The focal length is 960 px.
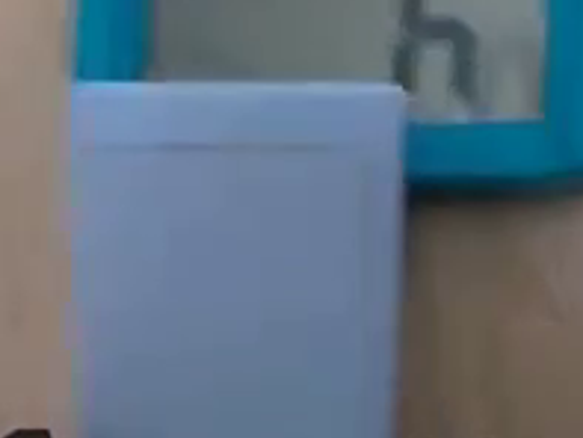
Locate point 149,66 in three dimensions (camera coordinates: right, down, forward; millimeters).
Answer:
(-18, -19, 120)

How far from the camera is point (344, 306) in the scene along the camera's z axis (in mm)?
103

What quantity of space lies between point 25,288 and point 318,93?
5.3cm

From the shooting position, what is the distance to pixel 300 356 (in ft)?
0.337

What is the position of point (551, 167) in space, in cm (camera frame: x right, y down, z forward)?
(2.8, -0.5, 11.0)

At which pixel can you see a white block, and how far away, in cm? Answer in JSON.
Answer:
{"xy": [232, 359], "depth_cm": 10.4}

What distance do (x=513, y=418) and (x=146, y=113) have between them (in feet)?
0.185

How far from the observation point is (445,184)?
11.6cm

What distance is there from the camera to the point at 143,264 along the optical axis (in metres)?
0.105

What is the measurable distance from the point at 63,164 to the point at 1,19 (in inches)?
0.93

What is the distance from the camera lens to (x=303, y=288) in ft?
0.338

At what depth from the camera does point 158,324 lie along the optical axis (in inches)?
4.11

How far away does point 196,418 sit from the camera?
104mm

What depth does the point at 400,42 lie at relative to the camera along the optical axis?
0.116 metres
